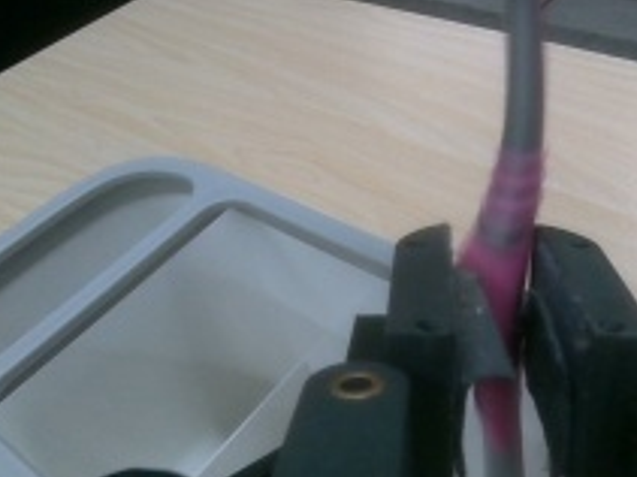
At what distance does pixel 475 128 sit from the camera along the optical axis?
337mm

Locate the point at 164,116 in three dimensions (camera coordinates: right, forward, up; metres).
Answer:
(-0.090, 0.415, 0.074)

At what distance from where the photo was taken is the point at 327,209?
1.051ft

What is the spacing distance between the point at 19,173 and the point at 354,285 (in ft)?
1.03

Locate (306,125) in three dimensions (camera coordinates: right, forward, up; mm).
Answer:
(-5, 374, 63)

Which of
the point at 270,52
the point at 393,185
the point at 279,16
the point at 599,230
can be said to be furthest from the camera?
the point at 279,16

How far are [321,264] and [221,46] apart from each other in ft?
1.13

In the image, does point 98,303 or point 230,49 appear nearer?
point 98,303

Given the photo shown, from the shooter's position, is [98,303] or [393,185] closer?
[98,303]

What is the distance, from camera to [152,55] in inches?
18.71

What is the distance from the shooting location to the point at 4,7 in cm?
87.3

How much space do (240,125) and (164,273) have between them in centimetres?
24.0

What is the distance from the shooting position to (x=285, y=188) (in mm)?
341

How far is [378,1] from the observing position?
1724 mm

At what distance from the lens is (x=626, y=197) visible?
27.7cm

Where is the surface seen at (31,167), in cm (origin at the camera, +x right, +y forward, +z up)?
(-16.1, 40.8, 4.1)

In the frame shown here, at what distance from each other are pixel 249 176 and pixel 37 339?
0.22 metres

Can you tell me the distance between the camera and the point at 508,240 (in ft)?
0.29

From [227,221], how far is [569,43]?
1454 mm

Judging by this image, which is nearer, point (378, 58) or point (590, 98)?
point (590, 98)

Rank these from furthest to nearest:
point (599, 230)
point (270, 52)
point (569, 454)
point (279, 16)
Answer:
point (279, 16)
point (270, 52)
point (599, 230)
point (569, 454)

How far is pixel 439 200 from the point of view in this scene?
30.5 centimetres

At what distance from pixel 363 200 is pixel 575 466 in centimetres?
25.1
